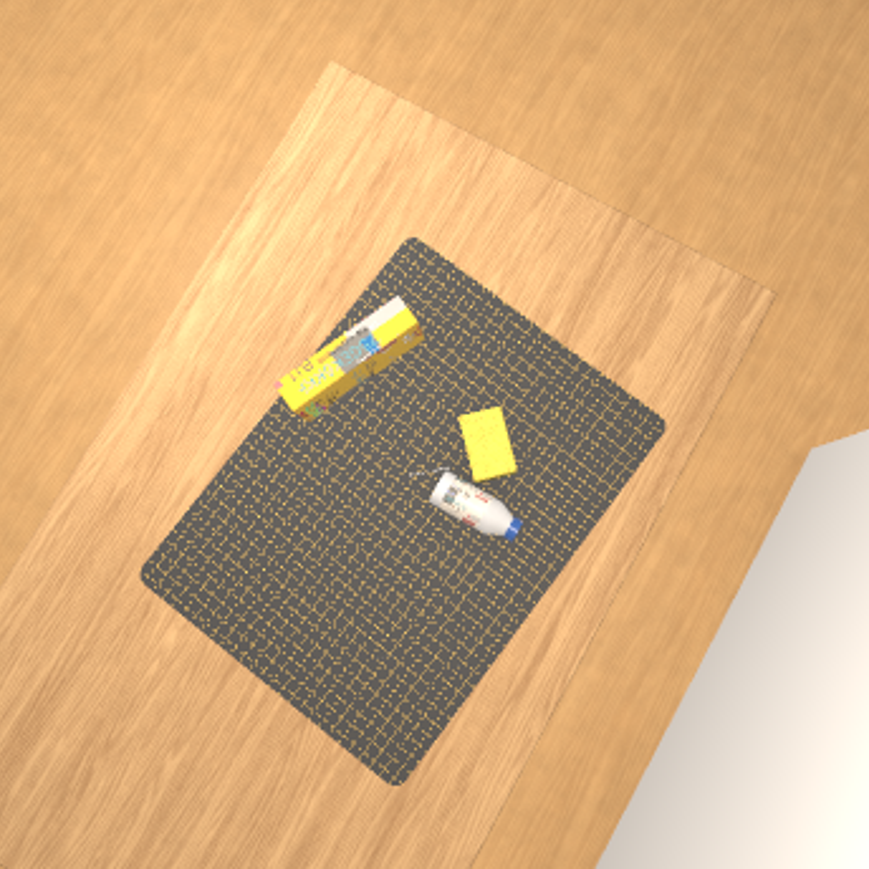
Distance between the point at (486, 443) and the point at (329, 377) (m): 0.22
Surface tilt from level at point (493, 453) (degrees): 0
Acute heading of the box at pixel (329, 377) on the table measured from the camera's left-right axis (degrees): 36
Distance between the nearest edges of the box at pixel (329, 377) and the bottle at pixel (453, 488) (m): 0.17
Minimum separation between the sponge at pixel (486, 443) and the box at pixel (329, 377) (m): 0.12
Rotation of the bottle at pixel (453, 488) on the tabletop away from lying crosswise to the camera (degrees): 30
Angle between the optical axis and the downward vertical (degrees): 9
